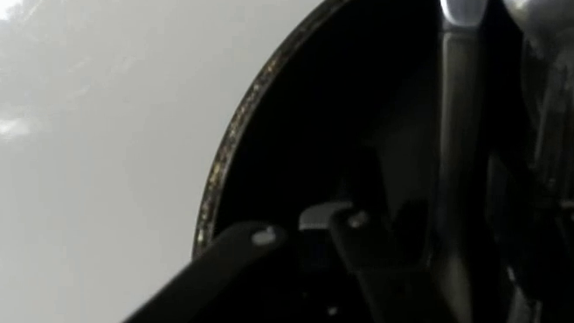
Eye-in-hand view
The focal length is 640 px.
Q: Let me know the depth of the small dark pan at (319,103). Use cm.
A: 17.7 cm
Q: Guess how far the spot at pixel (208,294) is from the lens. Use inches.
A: 4.2 in
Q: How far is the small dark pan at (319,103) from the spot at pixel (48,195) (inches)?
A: 3.5 in
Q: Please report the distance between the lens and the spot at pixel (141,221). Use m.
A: 0.198 m
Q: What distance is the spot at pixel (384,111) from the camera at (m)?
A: 0.190 m
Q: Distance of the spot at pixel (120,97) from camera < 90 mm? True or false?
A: false
